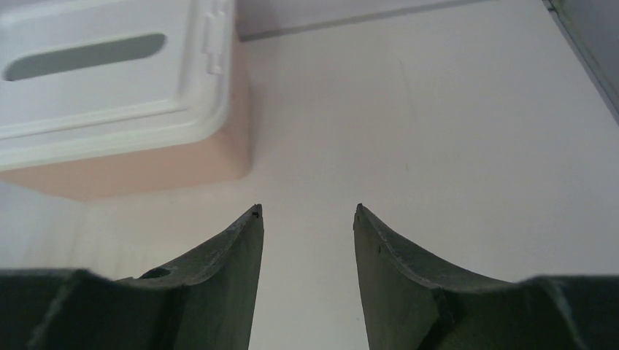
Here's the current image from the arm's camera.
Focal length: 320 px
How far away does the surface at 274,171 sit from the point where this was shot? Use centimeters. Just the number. 39.7
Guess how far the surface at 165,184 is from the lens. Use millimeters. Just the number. 383
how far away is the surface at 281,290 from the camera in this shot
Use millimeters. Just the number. 335
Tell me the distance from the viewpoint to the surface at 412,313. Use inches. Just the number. 2.5
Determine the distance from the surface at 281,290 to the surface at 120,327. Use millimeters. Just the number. 311
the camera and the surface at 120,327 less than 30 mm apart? No
